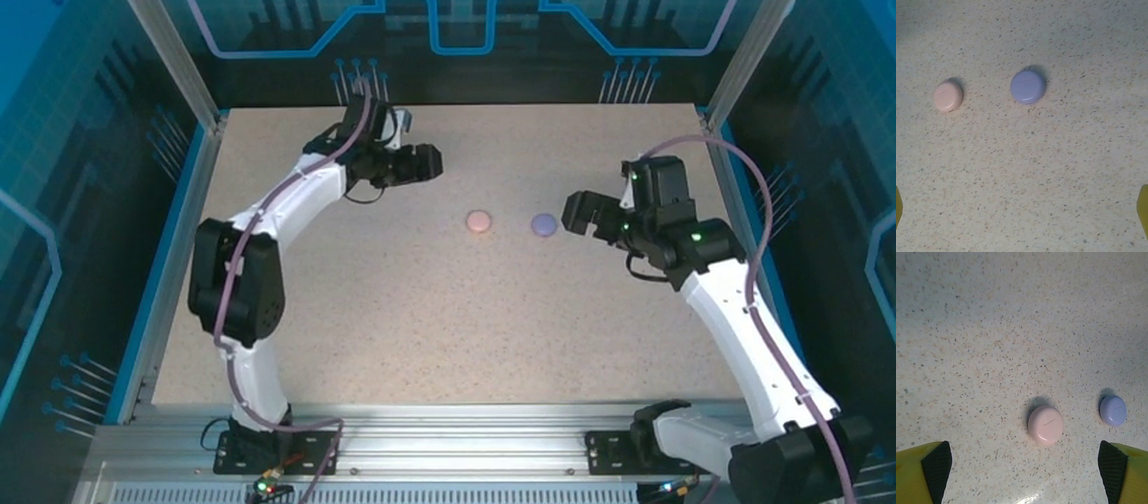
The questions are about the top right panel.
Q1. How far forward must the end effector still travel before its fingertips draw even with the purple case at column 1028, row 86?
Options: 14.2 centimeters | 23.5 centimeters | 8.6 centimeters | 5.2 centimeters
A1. 23.5 centimeters

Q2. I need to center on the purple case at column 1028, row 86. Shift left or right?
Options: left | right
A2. right

